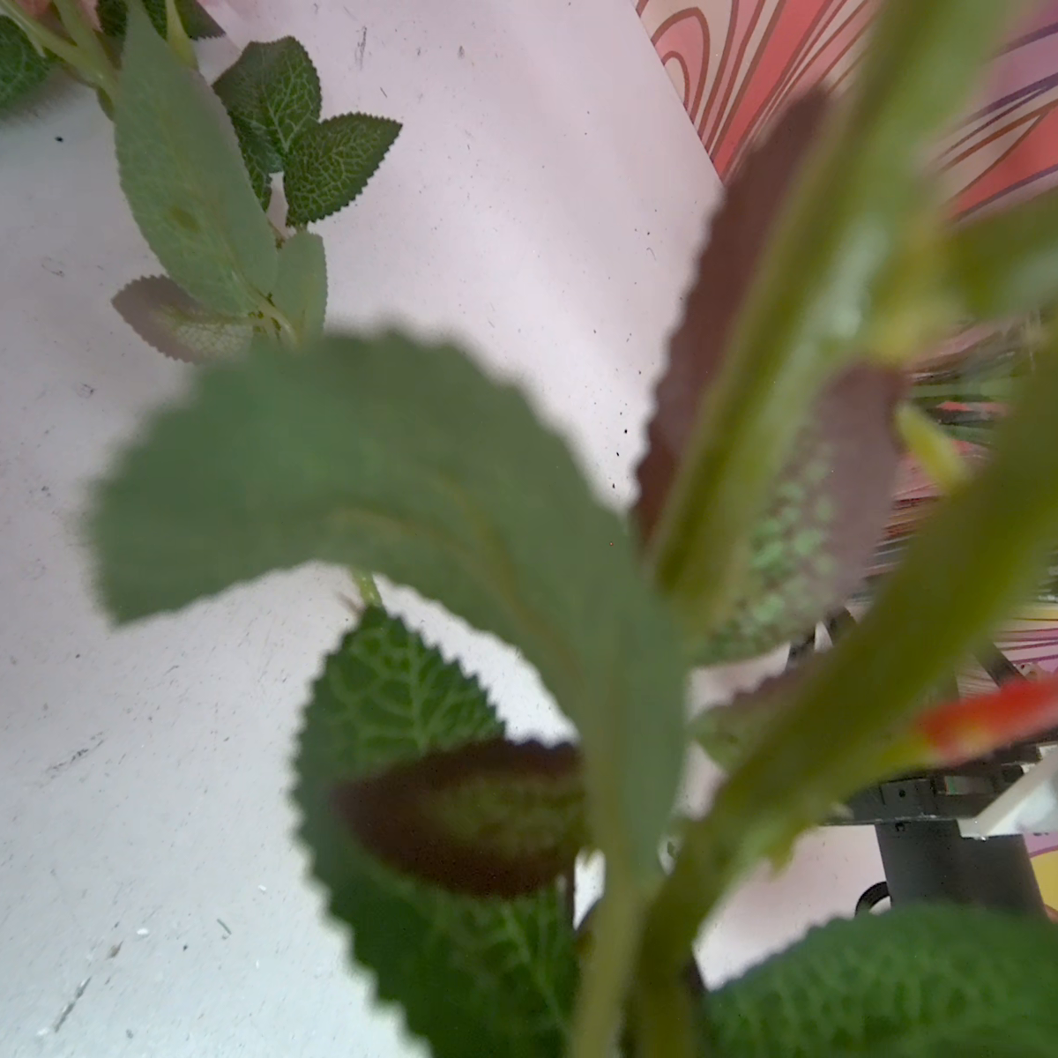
Prompt: I'm curious how wide the leaf at (340, 148) is. [cm] Answer in a sentence.
Response: I'd say 3.4 cm.

Prompt: How far does the leaf at (340, 148) lie from the point of view of this shot? [cm] Answer in a sentence.
Response: It's 16.0 cm away.

